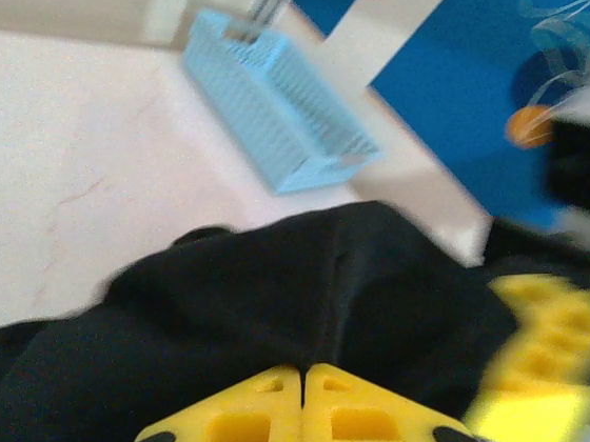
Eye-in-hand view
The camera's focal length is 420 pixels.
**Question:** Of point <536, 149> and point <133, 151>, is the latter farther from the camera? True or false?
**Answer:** false

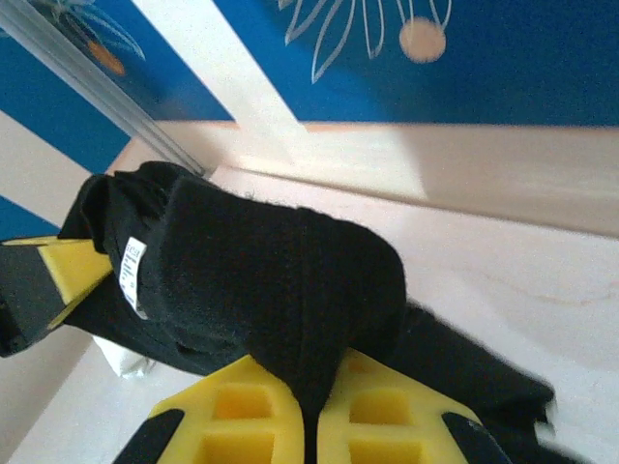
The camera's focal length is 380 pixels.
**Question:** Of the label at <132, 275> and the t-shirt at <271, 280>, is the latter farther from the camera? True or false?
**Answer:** false

